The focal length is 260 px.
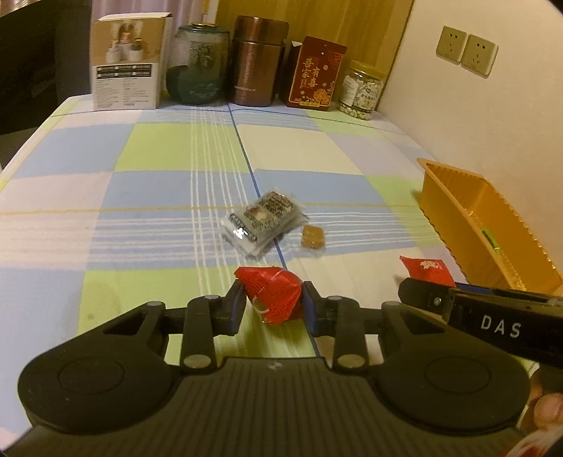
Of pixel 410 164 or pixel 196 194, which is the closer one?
pixel 196 194

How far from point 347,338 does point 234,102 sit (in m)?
0.53

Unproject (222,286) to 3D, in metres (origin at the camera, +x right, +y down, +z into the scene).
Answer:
(-0.041, 0.051, 0.204)

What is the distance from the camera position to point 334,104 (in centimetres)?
64.0

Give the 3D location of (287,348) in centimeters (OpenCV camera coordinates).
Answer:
(1.0, 9.1, 17.5)

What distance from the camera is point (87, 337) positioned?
0.06 m

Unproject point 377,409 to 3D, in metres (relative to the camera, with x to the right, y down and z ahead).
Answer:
(0.022, 0.040, 0.043)

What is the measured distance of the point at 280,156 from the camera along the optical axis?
37.4 centimetres

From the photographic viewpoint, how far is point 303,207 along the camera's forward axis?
0.980 ft

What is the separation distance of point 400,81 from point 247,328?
740 mm

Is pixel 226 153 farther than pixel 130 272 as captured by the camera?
Yes

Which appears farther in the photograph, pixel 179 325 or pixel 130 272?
pixel 130 272

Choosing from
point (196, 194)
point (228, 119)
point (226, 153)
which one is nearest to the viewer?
point (196, 194)

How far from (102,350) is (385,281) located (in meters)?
0.24

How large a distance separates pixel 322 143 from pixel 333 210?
0.594ft

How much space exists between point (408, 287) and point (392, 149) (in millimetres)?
423

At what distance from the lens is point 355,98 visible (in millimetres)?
568

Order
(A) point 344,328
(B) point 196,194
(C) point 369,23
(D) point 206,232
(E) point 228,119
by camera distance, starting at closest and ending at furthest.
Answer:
(A) point 344,328
(D) point 206,232
(B) point 196,194
(E) point 228,119
(C) point 369,23

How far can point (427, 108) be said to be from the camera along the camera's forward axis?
0.54 metres

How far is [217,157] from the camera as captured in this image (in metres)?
0.34

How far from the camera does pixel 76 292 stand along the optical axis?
16.1 cm

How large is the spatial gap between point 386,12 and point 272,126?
495mm

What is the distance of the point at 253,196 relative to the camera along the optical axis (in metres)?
0.30
